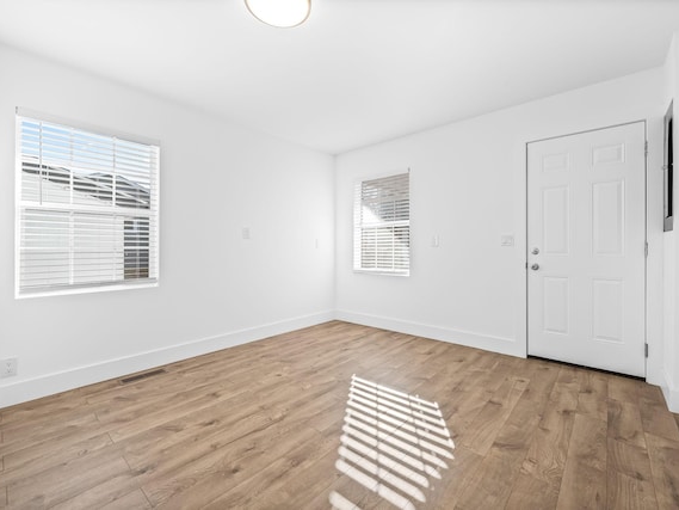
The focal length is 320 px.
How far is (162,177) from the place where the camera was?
3.21 m

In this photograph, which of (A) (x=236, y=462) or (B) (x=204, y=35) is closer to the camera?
(A) (x=236, y=462)

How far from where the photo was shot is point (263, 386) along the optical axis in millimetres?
2670

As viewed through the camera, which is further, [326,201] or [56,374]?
[326,201]

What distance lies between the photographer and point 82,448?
6.18 feet

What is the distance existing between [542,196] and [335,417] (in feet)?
9.21

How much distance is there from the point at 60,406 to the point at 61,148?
6.46 ft

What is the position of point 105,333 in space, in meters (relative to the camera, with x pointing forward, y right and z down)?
(2.84, -2.01, 0.68)

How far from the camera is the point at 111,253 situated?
2.92 metres

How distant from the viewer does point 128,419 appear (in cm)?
218

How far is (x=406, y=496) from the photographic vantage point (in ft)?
4.84

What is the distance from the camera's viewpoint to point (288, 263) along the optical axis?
4.40m

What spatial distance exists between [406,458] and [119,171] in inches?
127

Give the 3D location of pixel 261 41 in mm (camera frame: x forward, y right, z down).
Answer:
(2322, -549, -1523)

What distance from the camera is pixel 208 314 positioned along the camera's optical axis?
355 centimetres

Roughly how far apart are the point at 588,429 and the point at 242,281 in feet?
11.1

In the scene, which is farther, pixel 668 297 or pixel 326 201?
pixel 326 201

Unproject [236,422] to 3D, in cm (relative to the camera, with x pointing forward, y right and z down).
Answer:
(212, -66, 109)

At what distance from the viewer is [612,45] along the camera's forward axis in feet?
7.59

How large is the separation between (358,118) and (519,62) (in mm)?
1660

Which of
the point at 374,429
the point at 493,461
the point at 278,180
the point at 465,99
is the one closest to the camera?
the point at 493,461

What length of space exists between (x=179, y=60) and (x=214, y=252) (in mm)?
1826

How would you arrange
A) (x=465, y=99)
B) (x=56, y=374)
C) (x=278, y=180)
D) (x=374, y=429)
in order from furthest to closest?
(x=278, y=180) → (x=465, y=99) → (x=56, y=374) → (x=374, y=429)
